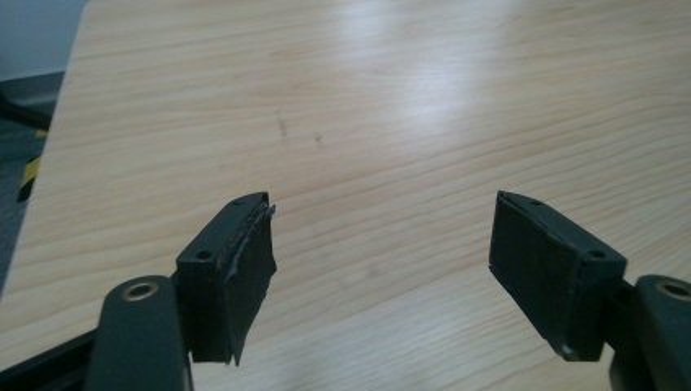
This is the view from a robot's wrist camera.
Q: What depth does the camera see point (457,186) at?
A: 8.2 inches.
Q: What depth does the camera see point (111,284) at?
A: 6.6 inches.
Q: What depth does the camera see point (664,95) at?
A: 10.6 inches.
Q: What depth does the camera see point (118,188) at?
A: 8.1 inches.
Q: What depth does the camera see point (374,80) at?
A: 10.9 inches.
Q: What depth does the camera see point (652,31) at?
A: 13.3 inches.
